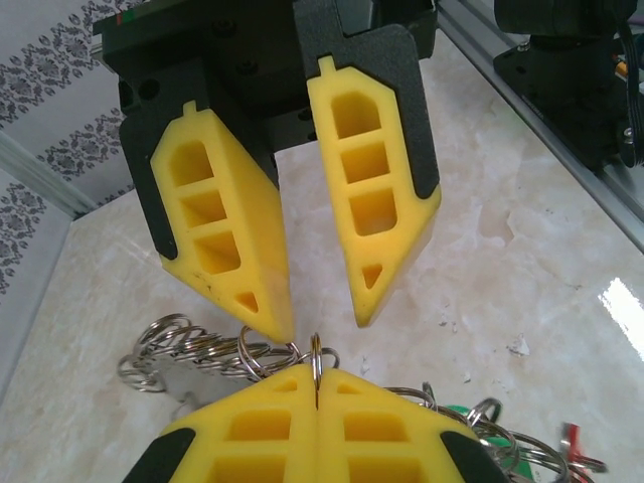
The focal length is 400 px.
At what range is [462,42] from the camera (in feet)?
1.675

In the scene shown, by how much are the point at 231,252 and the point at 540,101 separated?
39.1 cm

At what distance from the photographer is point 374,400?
7.5 cm

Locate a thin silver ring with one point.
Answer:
(317, 354)

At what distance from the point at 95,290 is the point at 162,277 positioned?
13.4cm

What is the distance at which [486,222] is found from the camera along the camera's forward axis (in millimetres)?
344

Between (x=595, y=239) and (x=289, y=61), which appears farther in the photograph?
(x=595, y=239)

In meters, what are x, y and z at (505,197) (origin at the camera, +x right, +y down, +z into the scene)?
(0.169, -0.042, 0.350)

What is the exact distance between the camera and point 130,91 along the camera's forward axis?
0.369ft

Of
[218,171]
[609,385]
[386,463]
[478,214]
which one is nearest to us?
[386,463]

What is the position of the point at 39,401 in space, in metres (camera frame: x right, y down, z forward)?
(-0.335, 0.191, 0.476)

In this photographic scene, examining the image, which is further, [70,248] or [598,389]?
[70,248]

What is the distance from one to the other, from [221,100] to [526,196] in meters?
0.313

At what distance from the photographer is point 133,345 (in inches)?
18.06

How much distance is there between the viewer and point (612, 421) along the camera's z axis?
0.231 m

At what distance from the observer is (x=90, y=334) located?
1.669 feet

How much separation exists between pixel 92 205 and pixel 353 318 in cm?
68.0

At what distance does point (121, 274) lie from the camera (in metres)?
0.558
